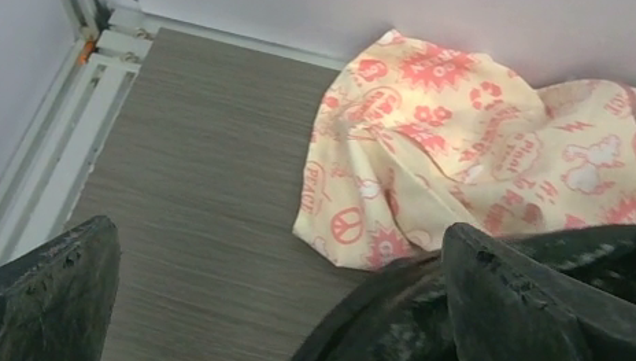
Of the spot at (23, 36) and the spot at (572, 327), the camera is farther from the spot at (23, 36).
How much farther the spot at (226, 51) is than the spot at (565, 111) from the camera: 83 mm.
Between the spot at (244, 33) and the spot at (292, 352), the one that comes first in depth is the spot at (292, 352).
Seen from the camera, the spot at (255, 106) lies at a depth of 522 mm.
